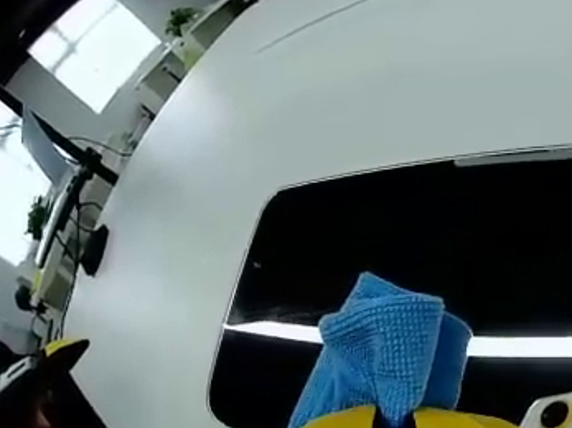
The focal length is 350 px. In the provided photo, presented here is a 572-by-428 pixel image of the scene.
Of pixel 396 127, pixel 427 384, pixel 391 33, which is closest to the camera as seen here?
pixel 427 384

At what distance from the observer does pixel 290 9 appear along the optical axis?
0.66 meters

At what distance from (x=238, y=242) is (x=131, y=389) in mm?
184

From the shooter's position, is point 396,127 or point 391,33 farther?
point 391,33

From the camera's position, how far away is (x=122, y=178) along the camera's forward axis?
30.41 inches

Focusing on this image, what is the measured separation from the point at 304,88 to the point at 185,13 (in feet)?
14.45

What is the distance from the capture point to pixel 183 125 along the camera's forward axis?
0.60 meters

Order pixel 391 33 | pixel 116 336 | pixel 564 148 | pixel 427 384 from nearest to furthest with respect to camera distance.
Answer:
pixel 427 384 → pixel 564 148 → pixel 391 33 → pixel 116 336

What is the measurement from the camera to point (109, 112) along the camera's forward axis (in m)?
4.48

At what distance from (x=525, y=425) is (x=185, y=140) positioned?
54.4 cm

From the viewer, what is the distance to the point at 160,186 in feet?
1.61

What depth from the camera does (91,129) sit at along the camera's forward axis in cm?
436.3

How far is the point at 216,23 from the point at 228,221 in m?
4.08

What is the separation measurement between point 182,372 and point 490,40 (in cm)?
34.5

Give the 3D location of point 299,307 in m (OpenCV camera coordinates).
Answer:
(0.006, 0.050, 0.183)

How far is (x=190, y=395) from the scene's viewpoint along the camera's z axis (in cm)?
21.6

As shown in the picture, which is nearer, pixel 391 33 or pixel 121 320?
pixel 391 33

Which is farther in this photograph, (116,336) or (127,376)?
(116,336)

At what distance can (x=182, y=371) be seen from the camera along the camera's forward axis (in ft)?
0.78

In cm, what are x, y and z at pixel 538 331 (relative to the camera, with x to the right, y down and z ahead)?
(9.0, 4.2, 9.6)

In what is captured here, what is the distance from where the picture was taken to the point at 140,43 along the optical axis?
454.7cm

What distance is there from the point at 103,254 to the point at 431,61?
0.58 meters

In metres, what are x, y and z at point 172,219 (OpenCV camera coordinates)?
(-0.133, 0.004, 0.388)
